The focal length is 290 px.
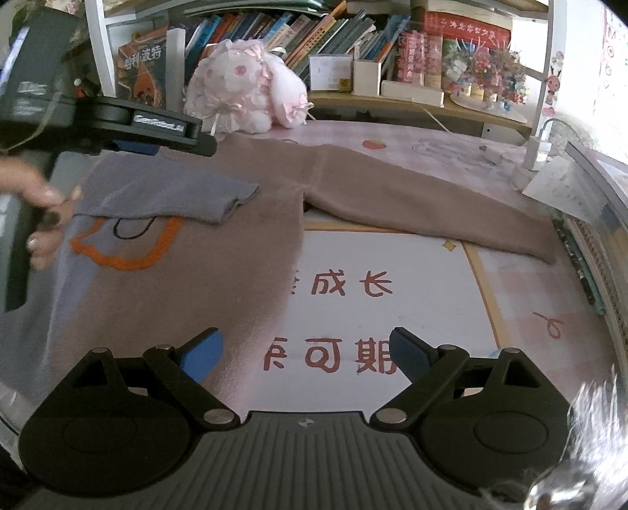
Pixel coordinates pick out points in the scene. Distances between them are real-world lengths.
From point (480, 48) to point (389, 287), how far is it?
0.551 m

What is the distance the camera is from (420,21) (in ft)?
1.324

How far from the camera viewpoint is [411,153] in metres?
0.395

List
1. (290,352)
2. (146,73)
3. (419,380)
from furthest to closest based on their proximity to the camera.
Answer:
(146,73) → (290,352) → (419,380)

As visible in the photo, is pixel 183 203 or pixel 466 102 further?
pixel 466 102

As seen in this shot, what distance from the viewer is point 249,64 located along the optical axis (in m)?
0.389

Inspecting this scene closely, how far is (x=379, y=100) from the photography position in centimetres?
47.8

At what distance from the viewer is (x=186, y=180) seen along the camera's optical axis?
339 mm

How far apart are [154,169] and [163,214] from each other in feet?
0.463

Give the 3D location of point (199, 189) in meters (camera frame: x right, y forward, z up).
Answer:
(-0.122, 0.320, 0.084)

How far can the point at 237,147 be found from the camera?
1.310 feet

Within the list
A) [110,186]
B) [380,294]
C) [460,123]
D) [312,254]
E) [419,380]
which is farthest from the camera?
[460,123]

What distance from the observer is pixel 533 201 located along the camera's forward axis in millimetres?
306

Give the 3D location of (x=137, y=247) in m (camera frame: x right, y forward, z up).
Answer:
(-0.166, 0.261, 0.014)

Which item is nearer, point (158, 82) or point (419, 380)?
point (419, 380)

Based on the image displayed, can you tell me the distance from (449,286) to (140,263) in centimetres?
27.4

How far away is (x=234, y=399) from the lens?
0.530 ft

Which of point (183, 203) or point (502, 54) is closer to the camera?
point (183, 203)

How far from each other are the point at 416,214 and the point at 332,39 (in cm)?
43.5

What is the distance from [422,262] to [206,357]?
0.199 meters

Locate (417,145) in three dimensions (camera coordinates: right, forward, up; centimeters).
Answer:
(18.3, 41.8, 18.5)

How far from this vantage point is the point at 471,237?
0.830ft

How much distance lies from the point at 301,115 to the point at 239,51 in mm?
156
